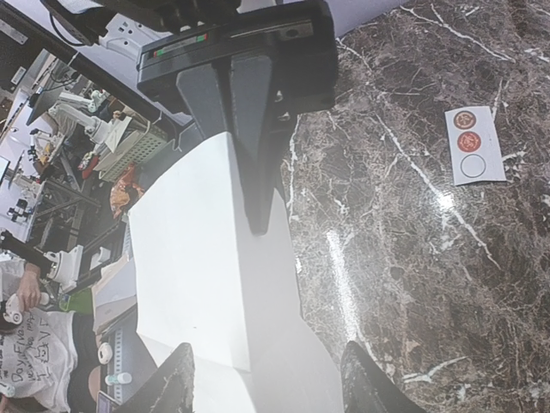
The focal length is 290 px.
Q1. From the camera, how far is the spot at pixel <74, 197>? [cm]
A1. Roughly 290.9 cm

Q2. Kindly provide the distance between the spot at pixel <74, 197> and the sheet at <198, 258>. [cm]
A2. Roughly 354.6 cm

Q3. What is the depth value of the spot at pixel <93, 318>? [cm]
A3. Roughly 81.8 cm

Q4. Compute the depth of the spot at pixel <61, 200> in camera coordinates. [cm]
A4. Roughly 279.2 cm

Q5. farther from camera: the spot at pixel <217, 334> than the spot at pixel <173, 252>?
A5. Nope

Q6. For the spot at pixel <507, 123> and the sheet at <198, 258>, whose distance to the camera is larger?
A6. The spot at pixel <507, 123>

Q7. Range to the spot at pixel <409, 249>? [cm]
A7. Roughly 31.0 cm

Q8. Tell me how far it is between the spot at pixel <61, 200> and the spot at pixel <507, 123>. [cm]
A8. Roughly 364.5 cm

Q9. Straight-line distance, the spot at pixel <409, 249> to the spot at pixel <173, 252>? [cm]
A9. Roughly 27.1 cm

